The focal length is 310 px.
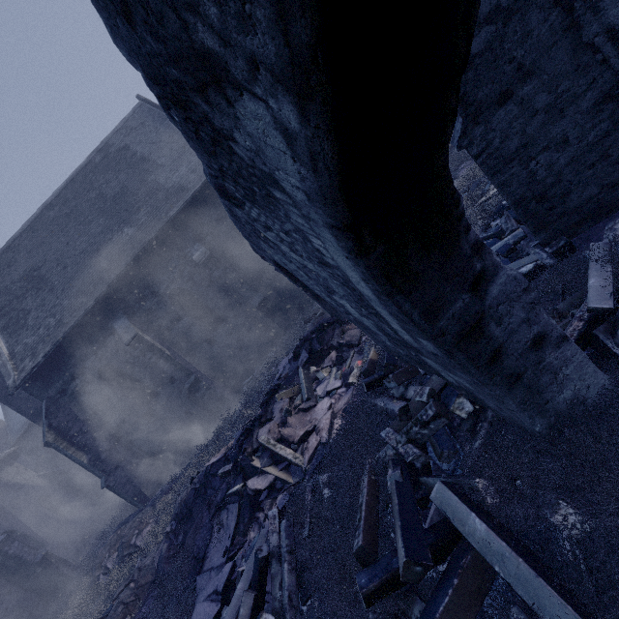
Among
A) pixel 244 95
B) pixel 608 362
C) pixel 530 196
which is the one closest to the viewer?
pixel 244 95

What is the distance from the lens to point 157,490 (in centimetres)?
1325

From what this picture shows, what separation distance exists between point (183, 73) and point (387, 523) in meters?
4.37

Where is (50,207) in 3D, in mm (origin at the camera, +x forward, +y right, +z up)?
(15641, -13075, 5157)

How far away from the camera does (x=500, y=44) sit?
3.64 meters

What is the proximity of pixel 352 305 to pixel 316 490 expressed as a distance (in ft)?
9.28

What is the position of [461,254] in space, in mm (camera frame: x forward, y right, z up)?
(2326, 1145, 411)

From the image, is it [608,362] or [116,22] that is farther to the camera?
[608,362]

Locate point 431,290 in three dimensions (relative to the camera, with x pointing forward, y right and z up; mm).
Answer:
(2295, 907, 140)

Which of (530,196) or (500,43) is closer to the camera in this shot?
(500,43)

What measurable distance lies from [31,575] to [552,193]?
76.5ft

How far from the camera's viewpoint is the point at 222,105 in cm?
136

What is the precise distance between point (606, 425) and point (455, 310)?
143 centimetres

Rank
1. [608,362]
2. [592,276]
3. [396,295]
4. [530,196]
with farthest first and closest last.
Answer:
[530,196], [592,276], [608,362], [396,295]

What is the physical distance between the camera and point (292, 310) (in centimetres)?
1485

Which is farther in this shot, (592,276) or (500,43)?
(500,43)

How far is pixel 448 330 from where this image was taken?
235cm

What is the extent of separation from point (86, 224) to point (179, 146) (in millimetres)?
5697

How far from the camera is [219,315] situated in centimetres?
1448

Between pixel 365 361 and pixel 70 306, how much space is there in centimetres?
1319

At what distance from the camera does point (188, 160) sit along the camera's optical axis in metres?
14.1

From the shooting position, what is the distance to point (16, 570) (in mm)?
13953

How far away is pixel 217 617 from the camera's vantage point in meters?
4.88
